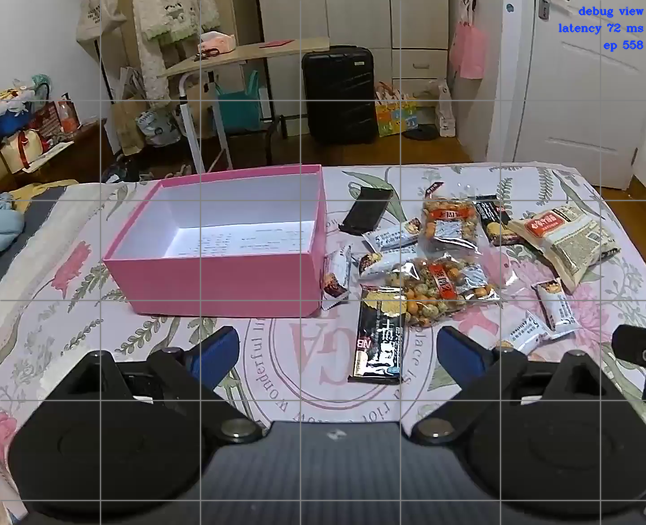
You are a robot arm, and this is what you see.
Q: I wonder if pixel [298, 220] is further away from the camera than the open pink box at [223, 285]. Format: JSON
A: {"result": true}
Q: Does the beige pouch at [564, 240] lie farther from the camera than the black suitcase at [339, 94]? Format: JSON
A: {"result": false}
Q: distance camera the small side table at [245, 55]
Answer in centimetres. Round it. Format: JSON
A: {"result_cm": 94}
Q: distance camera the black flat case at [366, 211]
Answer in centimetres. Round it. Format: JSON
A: {"result_cm": 56}
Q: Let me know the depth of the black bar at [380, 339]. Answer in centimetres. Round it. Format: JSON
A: {"result_cm": 37}
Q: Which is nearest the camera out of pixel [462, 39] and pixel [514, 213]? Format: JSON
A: {"result": "pixel [514, 213]"}
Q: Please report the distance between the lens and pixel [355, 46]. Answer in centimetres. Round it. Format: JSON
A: {"result_cm": 154}
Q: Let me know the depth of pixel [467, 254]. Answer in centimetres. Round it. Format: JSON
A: {"result_cm": 44}
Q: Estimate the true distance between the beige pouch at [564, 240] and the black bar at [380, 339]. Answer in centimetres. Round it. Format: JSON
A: {"result_cm": 33}
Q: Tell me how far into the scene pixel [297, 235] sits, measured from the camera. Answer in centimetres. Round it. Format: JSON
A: {"result_cm": 55}
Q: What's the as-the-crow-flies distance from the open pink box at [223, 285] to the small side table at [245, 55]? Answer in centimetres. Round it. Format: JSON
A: {"result_cm": 90}
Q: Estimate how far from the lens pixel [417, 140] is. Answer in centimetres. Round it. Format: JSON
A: {"result_cm": 179}
